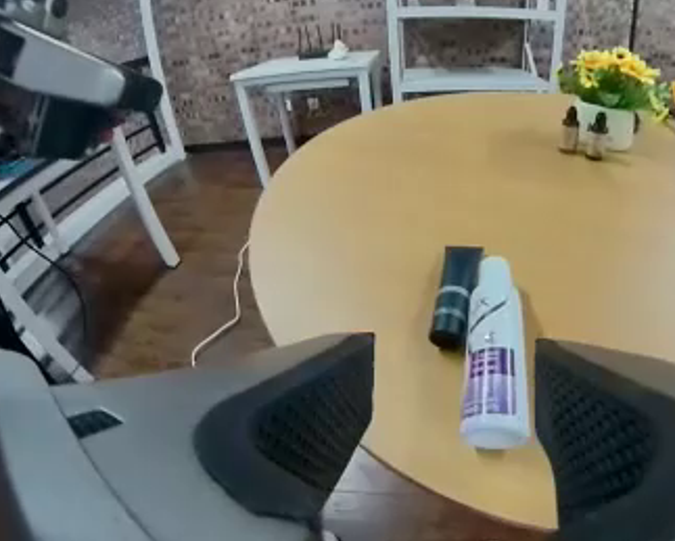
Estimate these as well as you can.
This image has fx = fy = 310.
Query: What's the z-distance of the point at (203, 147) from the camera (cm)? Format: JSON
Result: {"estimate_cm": 303.8}
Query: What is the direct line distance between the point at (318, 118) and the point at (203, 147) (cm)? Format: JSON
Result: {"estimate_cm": 126.9}
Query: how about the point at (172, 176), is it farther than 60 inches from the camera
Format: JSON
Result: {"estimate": true}
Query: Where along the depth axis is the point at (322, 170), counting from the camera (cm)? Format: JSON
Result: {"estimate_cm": 50.8}
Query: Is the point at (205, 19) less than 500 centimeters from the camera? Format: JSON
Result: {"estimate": true}
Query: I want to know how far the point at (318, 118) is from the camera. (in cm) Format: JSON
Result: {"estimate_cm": 250.2}
